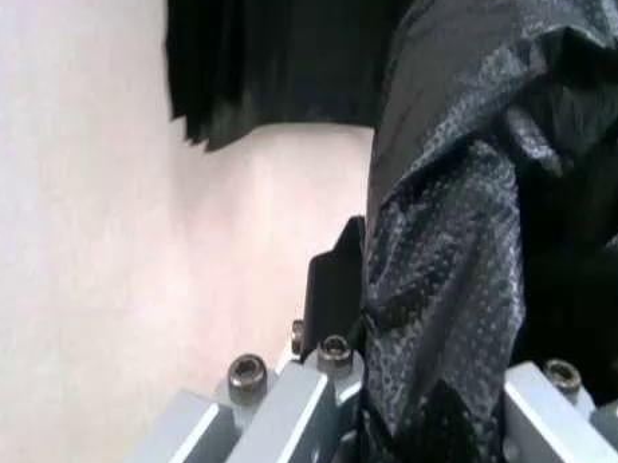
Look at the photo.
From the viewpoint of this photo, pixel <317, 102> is 38.2 centimetres away.
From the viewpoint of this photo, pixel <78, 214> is 33.3 centimetres away.
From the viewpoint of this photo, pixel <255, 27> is 29.3 centimetres away.
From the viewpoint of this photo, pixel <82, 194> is 33.1 centimetres away.
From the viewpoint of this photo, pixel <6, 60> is 29.3 centimetres away.
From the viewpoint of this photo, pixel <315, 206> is 41.2 centimetres away.
